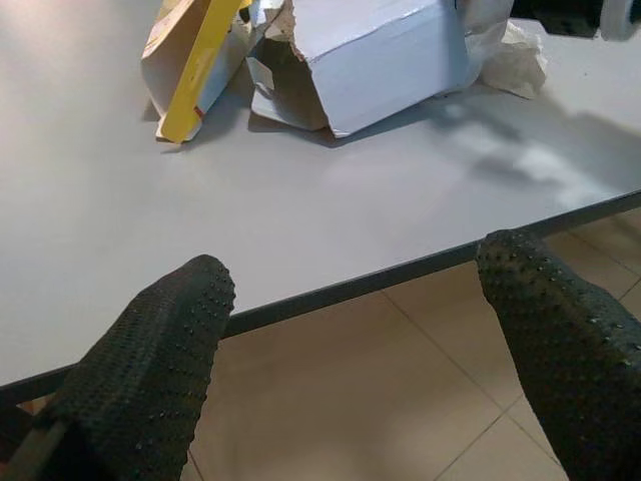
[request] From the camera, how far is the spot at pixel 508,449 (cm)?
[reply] 78.0 centimeters.
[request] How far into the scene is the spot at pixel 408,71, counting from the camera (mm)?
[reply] 231 millimeters.
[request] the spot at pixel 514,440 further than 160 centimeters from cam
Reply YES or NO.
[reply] NO.
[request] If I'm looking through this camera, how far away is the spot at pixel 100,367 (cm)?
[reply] 6.0 centimeters.
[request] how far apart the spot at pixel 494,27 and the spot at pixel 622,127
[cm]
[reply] 9.5 centimeters.
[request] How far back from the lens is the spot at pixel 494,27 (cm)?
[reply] 23.4 centimeters.
